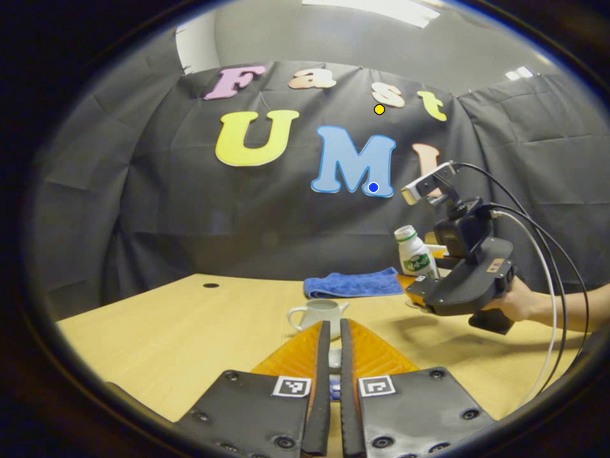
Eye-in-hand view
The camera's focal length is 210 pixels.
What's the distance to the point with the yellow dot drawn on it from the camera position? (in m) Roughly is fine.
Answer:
approx. 0.81m
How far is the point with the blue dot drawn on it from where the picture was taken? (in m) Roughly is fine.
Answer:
approx. 0.80m
